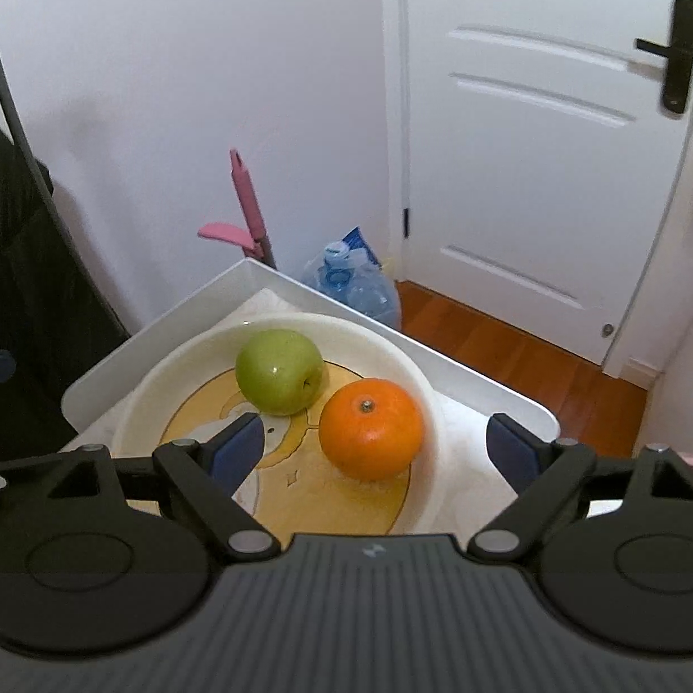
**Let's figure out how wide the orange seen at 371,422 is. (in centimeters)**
Somewhere near 5.5 centimeters.

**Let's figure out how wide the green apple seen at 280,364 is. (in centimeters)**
Somewhere near 5.4 centimeters.

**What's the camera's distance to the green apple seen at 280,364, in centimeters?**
About 23.7 centimeters from the camera.

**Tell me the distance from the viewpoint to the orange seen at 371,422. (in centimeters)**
About 21.3 centimeters.

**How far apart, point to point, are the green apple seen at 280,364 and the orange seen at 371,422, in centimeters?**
~6.4 centimeters

